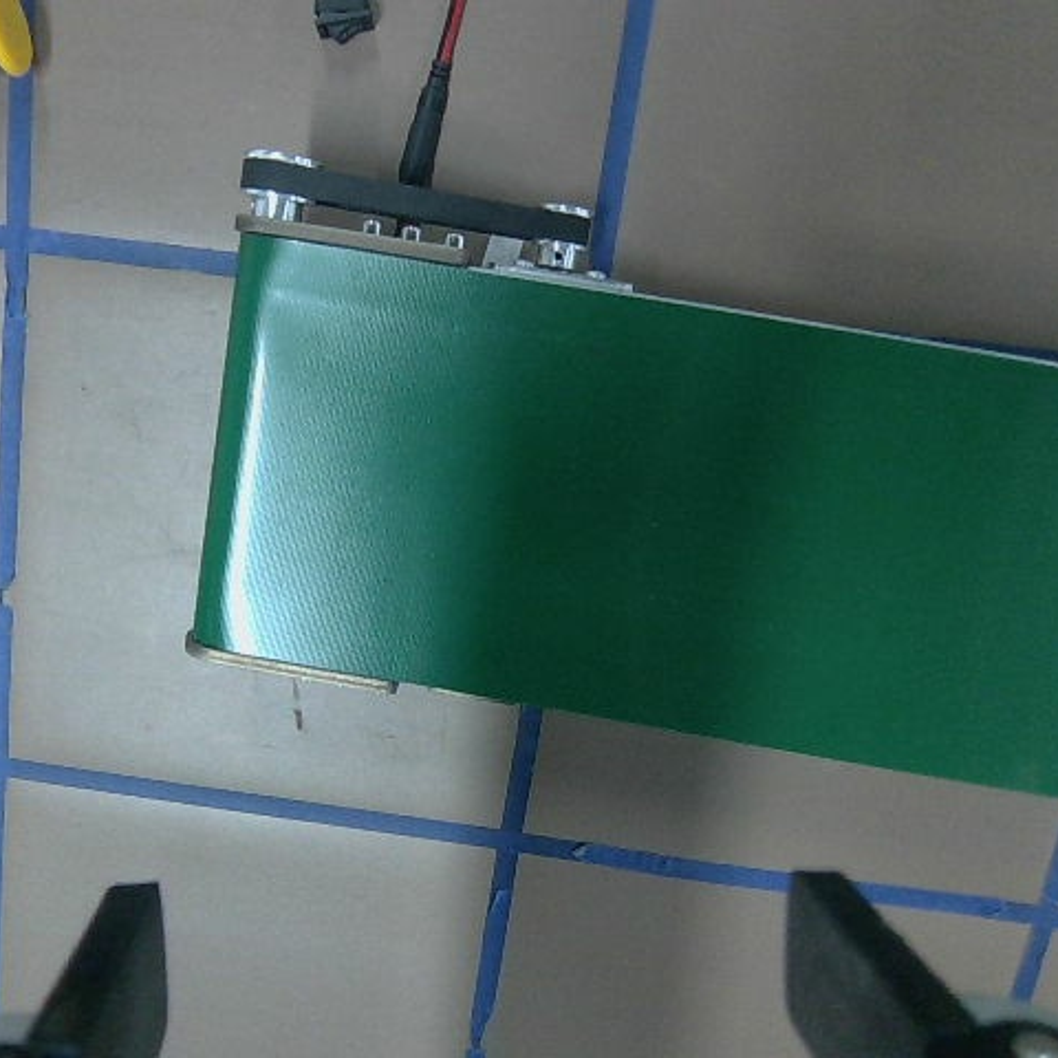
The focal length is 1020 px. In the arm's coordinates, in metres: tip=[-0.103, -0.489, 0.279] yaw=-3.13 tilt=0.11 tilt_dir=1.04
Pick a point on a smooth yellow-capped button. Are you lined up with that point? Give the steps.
Smooth yellow-capped button: pixel (1, 49)
Going straight down, the gripper lands at: (458, 572)
Error right in the picture ≈ -0.170 m
Error up in the picture ≈ 0.193 m
Picture right, in the arm's axes = (cos(yaw), sin(yaw)) = (cos(-3.13), sin(-3.13)) = (-1.000, -0.012)
Picture up, in the arm's axes = (-sin(yaw), cos(yaw)) = (0.012, -1.000)
Move = error right × picture right + error up × picture up = -0.170 × (-1.000, -0.012) + 0.193 × (0.012, -1.000) = (0.172, -0.191) m
Target = tip + move = (-0.103, -0.489) + (0.172, -0.191) = (0.069, -0.680) m
Distance to move = √(0.172² + (-0.191)²) = 0.257 m
Lined up (within 0.02 m)? 0.257 ≥ 0.02, so no
